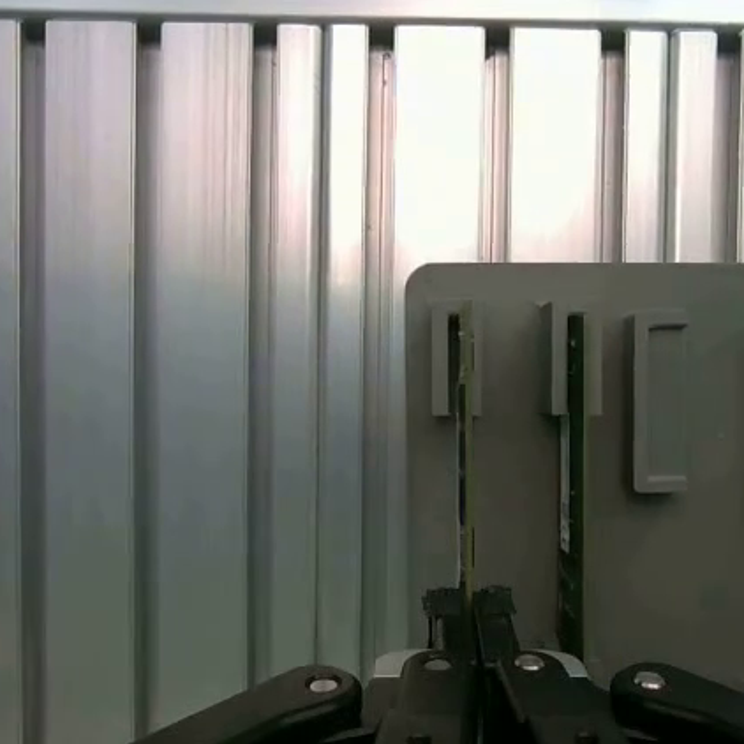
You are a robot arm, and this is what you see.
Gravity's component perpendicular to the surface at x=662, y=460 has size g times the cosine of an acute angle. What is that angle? approximately 6°
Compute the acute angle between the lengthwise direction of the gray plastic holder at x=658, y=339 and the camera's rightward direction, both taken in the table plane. approximately 89°
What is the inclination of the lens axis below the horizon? approximately 84°
